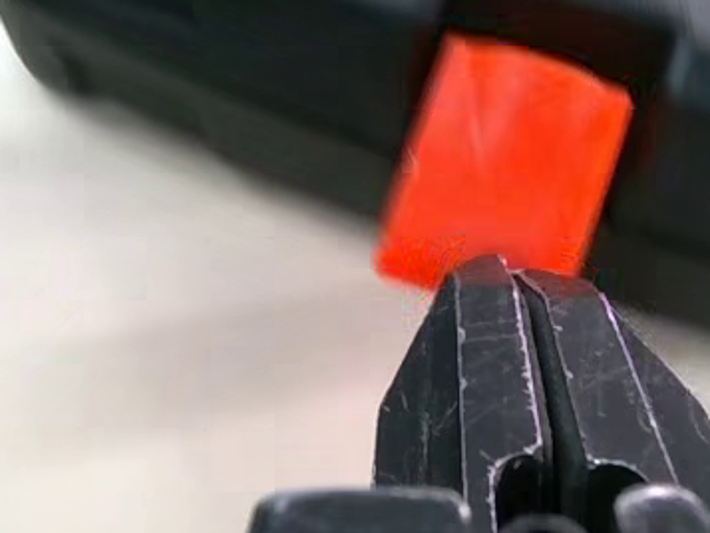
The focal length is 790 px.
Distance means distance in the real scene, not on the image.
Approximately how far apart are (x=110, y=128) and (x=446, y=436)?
12.9 centimetres

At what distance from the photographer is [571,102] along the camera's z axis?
0.110 metres

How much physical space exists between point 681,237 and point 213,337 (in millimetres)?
82

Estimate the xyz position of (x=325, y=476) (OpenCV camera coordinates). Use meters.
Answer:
(-0.004, 0.033, 0.125)

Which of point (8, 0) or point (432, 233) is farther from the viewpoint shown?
point (8, 0)

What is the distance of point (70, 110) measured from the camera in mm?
175

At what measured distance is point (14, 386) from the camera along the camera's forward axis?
0.134 m

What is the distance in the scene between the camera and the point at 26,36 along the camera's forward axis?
162 millimetres

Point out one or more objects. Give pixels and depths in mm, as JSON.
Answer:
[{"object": "orange latch", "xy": [508, 156], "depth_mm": 112}]

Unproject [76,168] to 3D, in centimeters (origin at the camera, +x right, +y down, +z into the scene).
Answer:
(-5.5, -2.0, 16.5)

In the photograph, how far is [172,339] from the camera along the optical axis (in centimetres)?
14.0

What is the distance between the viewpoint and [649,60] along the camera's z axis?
115 millimetres

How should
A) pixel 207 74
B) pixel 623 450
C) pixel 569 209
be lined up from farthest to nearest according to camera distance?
pixel 207 74 > pixel 569 209 > pixel 623 450

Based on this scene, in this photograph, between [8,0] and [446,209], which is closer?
[446,209]

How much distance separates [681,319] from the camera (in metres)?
0.146

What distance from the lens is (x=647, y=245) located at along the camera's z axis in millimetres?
131

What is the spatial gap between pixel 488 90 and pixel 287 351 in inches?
2.26

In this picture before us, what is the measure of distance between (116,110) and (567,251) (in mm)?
108
